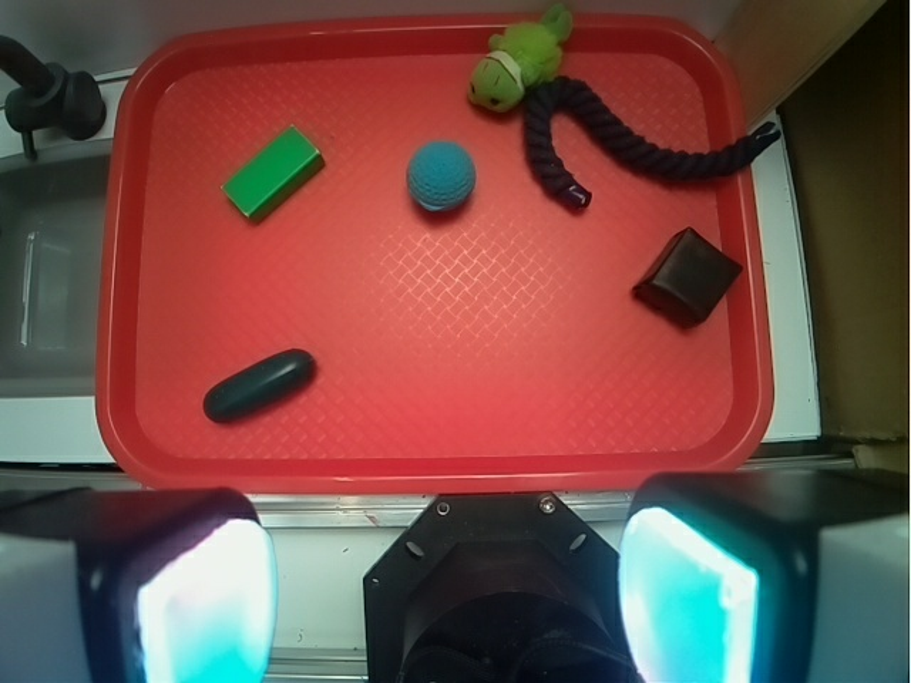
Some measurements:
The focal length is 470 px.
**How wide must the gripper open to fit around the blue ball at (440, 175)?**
3.9 centimetres.

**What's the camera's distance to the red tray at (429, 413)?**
28.1 centimetres.

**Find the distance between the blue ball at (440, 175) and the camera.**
26.5 centimetres.

